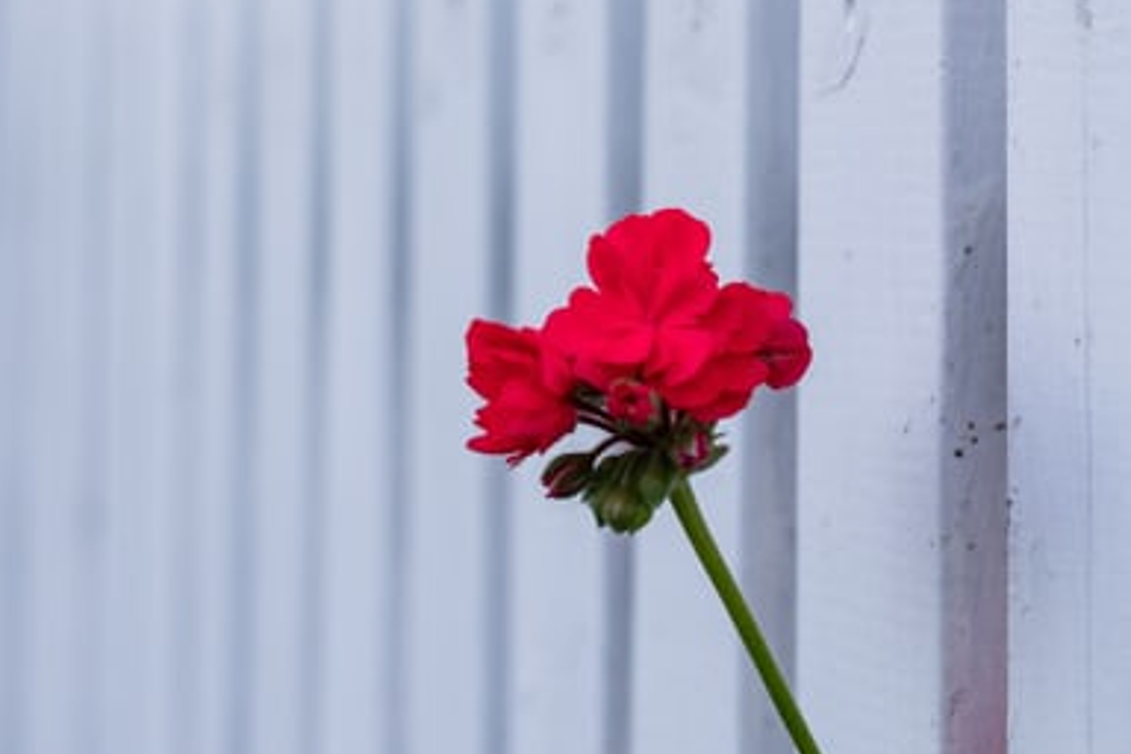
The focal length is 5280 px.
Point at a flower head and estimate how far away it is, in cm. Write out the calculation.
Location: (634, 369)
Edges: (478, 452), (761, 287)
Size in pixels = sqrt((761 - 478)^2 + (452 - 287)^2) = 328 px
Real size ≈ 6.0 cm
Distance from the camera = focal length * real size / size in pixels = 5280 * 6.0 / 328 = 96.6 cm
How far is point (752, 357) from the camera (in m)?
0.973
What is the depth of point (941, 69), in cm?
108.4
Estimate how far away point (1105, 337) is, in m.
0.999
